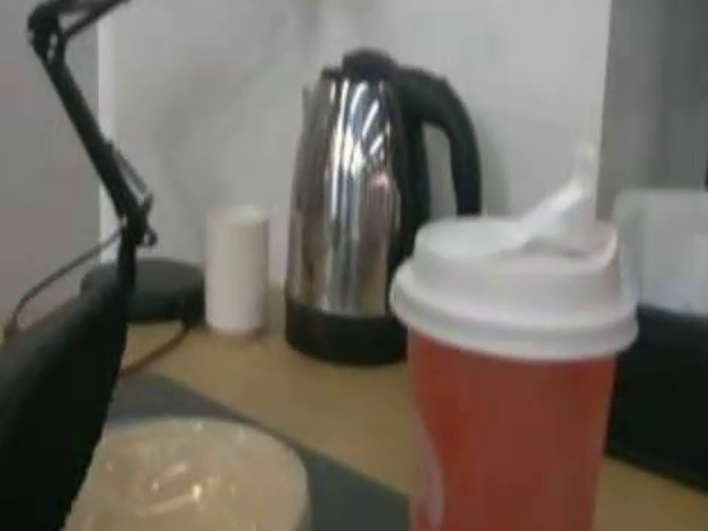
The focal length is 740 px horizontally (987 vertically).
The distance from the camera to the cup at (238, 272) comes out to 80 cm.
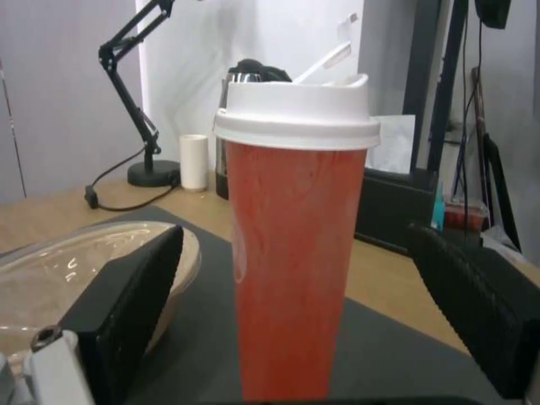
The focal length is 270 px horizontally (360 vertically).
The distance from the camera to the beige bowl comes out to 26 cm.
